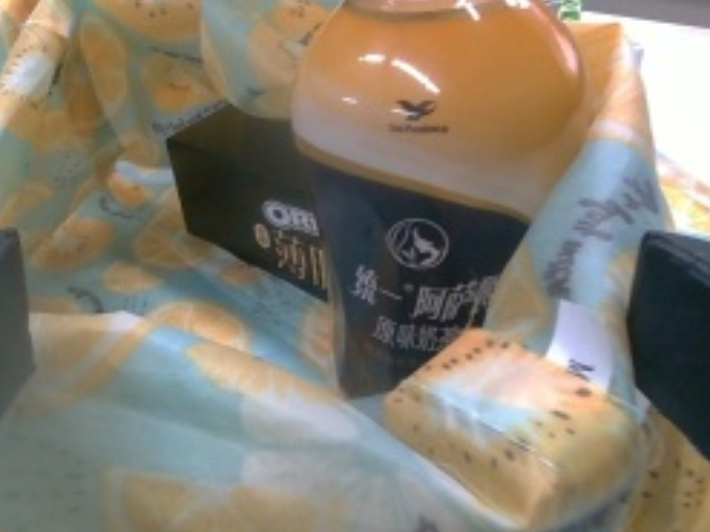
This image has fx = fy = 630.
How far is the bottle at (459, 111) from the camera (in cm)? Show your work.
Physical size ≈ 5.4 cm
Endpoints: (298, 142), (586, 88)
Size in the image = √((586 - 298)² + (142 - 88)²) = 293 px
Depth = focal length · physical size / size in the image = 630 · 5.4 / 293 = 11.6 cm
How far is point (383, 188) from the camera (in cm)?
11.5
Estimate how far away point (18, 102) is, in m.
0.20
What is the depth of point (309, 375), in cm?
21.8
